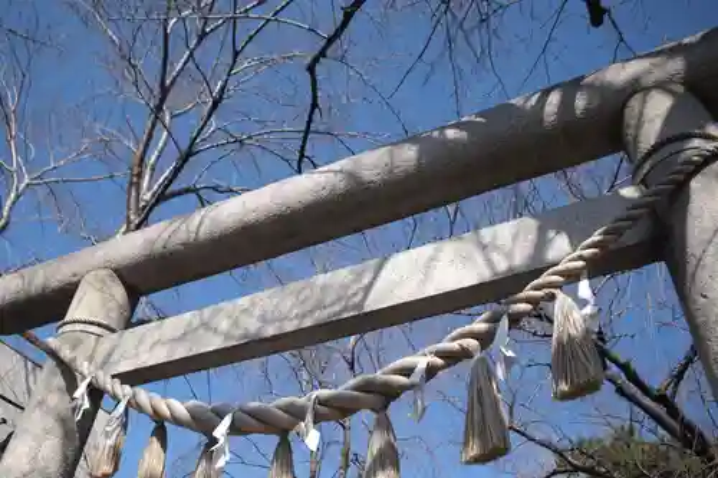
For the white paper streamer at (503, 350), the width is 0.08 m.
Comparing the lower horizontal beam and the hanging straw tassel at (573, 352), the more distant object is the lower horizontal beam.
The white paper streamer at (503, 350) has a depth from the camera of 3.85 m.
The actual length of the hanging straw tassel at (573, 352) is close to 0.39 m.
In the real world, the longest dimension of the white paper streamer at (503, 350) is about 0.24 m.
Edge to edge, the hanging straw tassel at (573, 352) spans 0.17 m.
